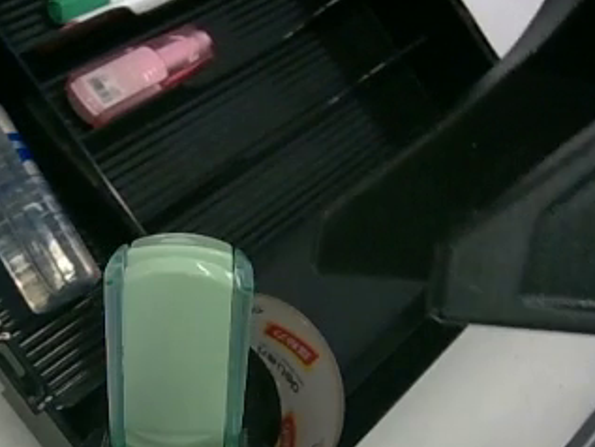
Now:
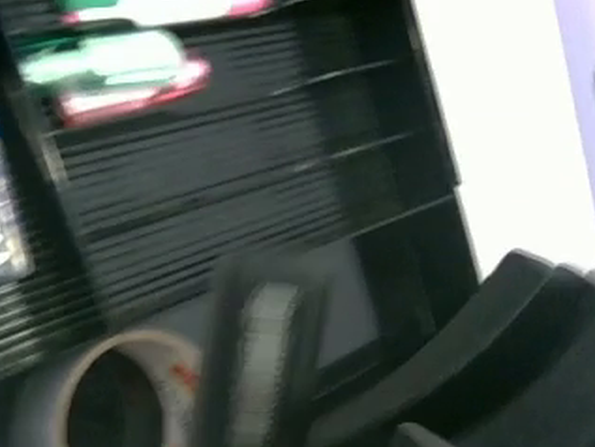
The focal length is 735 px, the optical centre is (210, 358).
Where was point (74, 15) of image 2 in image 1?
[73, 23]
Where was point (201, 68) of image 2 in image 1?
[206, 37]
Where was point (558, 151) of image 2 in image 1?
hidden
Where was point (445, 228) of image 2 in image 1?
hidden
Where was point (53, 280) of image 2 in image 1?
hidden
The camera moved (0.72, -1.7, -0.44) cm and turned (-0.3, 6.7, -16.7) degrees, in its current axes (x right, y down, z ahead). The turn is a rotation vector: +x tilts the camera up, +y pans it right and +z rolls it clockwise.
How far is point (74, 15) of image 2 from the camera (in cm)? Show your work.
Same point in image 1: (73, 23)
Lens distortion: small
Without the rotation = (73, 23) rotated by (0.3, -6.7, 16.7) degrees = (89, -27)
Shift in y = -27 − 15 = -42 px
Pixels from centre = -27 − 358 = -385 px
Depth = (focal length × move down − pixels from centre × move ahead) ÷ shift = (735 × (-1.7) − (-385) × (-0.44)) ÷ (-42) = (-1249.5 − 169.4) ÷ (-42) = -1418.9 ÷ (-42) = 33.8 cm
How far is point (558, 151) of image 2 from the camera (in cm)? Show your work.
Same point in image 1: hidden, so can't triangulate
Depth ≈ 59.4 cm
